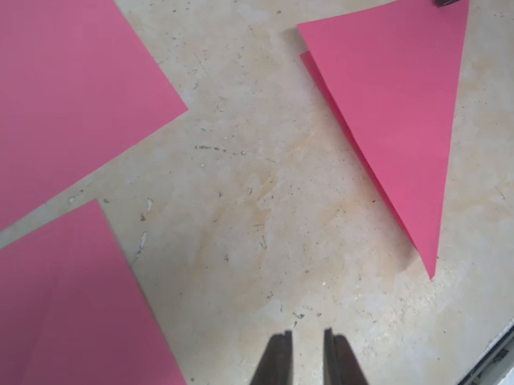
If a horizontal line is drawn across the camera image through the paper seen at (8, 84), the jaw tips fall below it.
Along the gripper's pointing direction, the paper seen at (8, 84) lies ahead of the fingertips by 14 cm.
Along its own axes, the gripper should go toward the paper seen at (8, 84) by 19 cm left and 4 cm up.
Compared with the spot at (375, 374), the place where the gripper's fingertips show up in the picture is higher.
